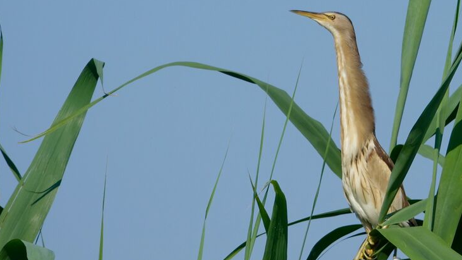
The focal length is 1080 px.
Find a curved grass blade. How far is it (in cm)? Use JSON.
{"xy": [273, 95], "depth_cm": 135.0}
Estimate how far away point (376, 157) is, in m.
1.837
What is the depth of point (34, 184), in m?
1.216
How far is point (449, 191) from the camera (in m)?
1.167
